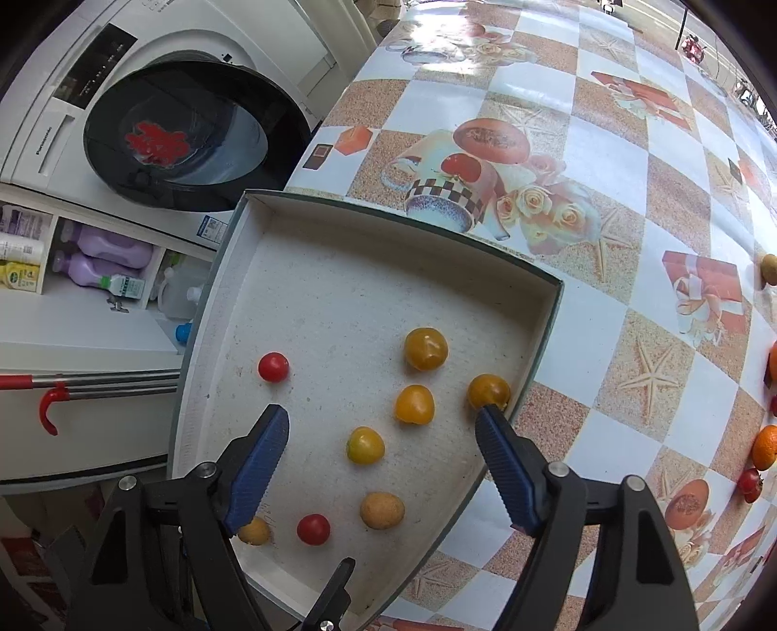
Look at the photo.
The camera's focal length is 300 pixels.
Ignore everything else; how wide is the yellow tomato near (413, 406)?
roughly 0.020 meters

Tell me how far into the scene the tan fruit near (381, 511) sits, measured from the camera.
roughly 0.145 meters

